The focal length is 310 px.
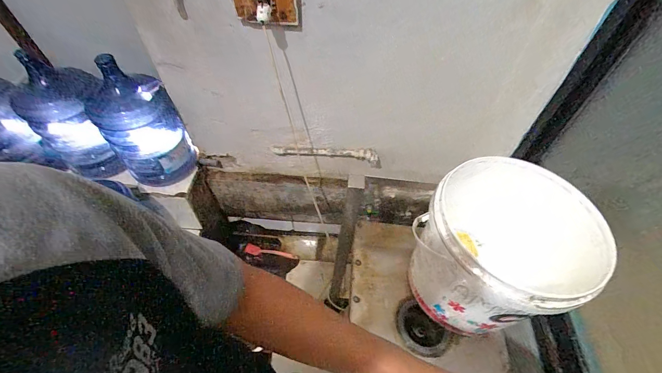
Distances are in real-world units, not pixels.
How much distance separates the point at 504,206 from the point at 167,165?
43.12 inches

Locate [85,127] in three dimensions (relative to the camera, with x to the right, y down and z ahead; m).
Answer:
(-0.791, -0.189, 0.994)

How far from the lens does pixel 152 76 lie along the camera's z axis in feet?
3.328

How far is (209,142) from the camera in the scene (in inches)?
48.45

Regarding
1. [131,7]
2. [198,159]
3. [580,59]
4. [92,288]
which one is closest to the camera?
[92,288]

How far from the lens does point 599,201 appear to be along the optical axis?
2.023 feet

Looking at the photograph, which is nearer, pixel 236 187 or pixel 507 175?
pixel 507 175

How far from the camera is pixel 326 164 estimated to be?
4.177 ft

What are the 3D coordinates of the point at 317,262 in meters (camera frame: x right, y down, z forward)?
(-0.071, 0.388, 1.581)

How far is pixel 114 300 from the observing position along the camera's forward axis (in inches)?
13.68

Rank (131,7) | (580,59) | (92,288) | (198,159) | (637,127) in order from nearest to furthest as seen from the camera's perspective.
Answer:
(92,288)
(637,127)
(580,59)
(131,7)
(198,159)

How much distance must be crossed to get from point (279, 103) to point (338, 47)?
0.900 feet

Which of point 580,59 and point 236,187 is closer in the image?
point 580,59

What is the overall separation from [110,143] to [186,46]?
1.368 feet

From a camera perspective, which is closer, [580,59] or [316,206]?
[580,59]

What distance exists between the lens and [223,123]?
117.0 cm

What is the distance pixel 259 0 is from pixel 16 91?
0.827m

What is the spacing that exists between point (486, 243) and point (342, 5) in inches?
29.20

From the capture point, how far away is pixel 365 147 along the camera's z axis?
47.32 inches

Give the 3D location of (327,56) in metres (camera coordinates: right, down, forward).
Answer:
(-0.011, -0.432, 1.021)

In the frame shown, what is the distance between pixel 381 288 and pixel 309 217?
79.3 centimetres

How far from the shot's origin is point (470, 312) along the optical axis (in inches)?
24.33

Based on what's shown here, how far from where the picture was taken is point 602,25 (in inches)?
25.05
